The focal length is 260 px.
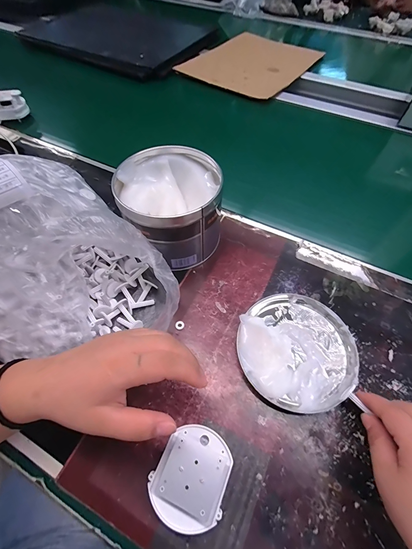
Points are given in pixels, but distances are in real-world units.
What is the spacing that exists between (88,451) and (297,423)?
0.204 metres

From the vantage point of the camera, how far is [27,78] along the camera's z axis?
870 millimetres

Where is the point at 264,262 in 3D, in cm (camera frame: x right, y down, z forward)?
(8.1, -1.7, 36.6)

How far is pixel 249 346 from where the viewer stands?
0.941ft

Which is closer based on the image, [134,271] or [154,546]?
[154,546]

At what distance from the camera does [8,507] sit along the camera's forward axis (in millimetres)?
369

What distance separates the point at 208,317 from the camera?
1.055 feet

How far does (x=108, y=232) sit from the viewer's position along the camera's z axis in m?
0.264

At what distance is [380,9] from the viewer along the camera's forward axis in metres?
0.987

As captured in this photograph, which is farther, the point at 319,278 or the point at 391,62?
the point at 391,62

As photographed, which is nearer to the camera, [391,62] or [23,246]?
[23,246]

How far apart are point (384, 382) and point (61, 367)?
31.7cm

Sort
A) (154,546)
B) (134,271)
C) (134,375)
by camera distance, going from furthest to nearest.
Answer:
(134,271) → (154,546) → (134,375)

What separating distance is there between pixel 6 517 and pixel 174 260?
41.7cm

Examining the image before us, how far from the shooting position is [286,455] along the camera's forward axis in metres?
0.248

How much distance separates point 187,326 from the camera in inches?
12.41

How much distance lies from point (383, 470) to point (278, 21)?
1.346 metres

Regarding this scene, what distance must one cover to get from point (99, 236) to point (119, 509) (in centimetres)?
24.4

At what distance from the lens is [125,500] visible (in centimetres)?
22.9

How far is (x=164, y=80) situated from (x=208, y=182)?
53.8 cm

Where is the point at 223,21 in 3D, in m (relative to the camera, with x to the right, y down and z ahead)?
(0.065, -0.966, 1.001)

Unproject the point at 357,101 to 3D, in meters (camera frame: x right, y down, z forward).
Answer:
(0.396, -0.451, 0.687)

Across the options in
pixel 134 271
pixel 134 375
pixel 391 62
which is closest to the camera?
pixel 134 375
